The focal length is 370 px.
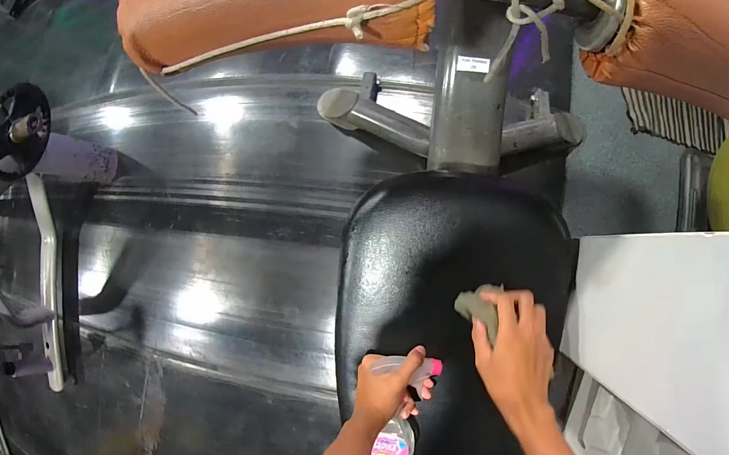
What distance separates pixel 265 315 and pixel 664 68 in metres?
1.03

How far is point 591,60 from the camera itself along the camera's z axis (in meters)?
0.23

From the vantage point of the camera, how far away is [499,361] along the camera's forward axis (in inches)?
14.12

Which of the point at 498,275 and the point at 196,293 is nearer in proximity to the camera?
the point at 498,275

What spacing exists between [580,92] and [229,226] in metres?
1.07

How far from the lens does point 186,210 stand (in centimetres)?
105.2

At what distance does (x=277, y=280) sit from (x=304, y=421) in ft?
1.42

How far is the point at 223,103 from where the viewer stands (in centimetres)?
107.0

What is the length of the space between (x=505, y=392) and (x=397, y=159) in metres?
0.64

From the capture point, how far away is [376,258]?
45.6 centimetres

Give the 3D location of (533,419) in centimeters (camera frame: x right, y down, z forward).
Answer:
(16.8, 19.5, 31.2)

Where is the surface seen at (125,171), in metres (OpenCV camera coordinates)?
(-0.852, -0.230, 1.110)

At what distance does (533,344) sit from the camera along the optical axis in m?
0.35

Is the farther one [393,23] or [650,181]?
[650,181]

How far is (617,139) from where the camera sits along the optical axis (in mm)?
881

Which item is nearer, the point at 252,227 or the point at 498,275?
the point at 498,275

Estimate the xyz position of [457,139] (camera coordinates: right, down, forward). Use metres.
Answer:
(0.119, -0.121, 0.478)

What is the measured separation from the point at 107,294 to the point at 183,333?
0.39 m

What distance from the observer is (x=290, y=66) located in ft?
3.34

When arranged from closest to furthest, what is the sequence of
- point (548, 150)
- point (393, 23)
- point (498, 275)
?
point (393, 23)
point (498, 275)
point (548, 150)

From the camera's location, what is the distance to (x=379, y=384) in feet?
1.34

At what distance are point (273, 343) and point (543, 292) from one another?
794 mm

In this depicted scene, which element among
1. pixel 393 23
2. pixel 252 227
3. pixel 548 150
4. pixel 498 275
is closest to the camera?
pixel 393 23
